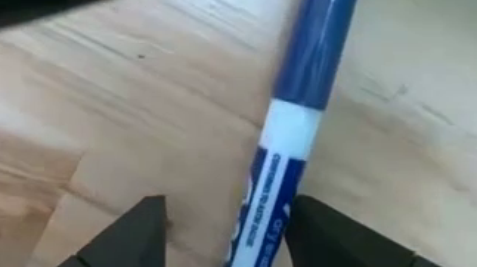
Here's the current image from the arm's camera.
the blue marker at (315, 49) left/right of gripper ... right
